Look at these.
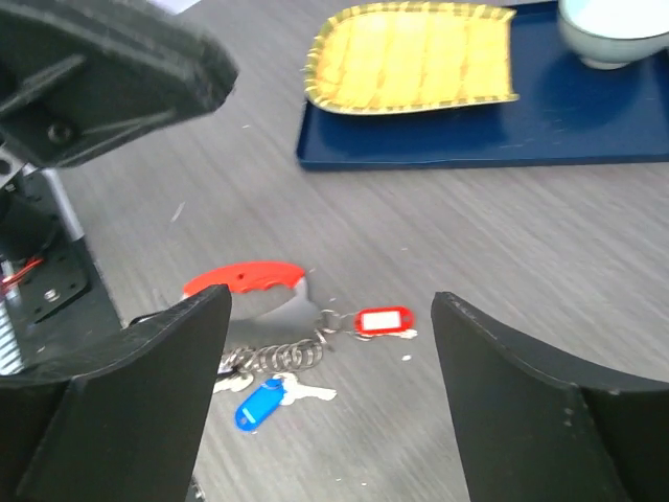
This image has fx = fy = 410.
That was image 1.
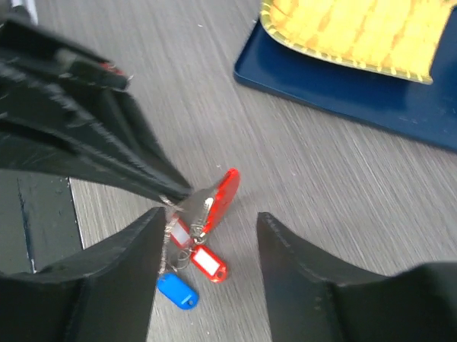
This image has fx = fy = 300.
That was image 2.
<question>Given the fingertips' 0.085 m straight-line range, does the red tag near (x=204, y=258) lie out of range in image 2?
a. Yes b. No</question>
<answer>a. Yes</answer>
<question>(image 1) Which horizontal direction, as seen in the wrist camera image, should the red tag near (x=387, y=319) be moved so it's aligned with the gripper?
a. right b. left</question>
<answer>b. left</answer>
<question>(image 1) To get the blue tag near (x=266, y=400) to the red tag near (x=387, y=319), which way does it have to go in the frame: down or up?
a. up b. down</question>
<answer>a. up</answer>
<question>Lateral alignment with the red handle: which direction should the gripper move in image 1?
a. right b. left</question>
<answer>b. left</answer>
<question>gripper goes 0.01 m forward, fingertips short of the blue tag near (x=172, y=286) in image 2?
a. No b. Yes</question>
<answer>b. Yes</answer>
